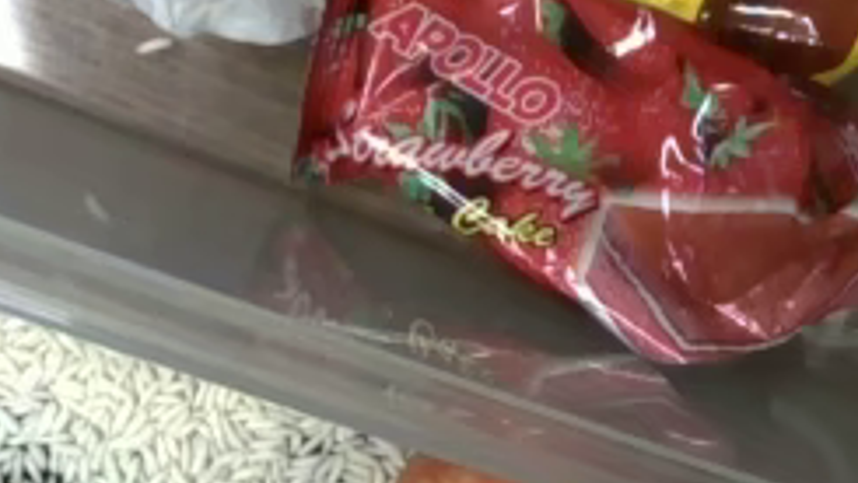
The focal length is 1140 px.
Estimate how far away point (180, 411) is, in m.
0.21
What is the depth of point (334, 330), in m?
0.14
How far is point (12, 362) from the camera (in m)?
0.20
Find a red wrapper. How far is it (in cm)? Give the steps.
Pixel: (705, 197)
Edges: (555, 287), (674, 22)
Size in the image = √((674 - 555)² + (287 - 22)²) = 290 px
Actual size ≈ 4.9 cm
Depth = focal length · actual size / size in the image = 1140 · 4.9 / 290 = 19.3 cm
